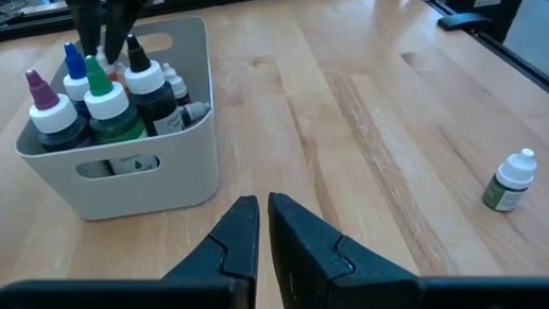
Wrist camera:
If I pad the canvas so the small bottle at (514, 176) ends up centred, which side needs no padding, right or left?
left
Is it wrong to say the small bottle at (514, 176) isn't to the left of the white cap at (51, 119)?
no
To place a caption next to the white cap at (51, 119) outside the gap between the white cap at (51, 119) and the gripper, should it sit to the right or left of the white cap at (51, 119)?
left
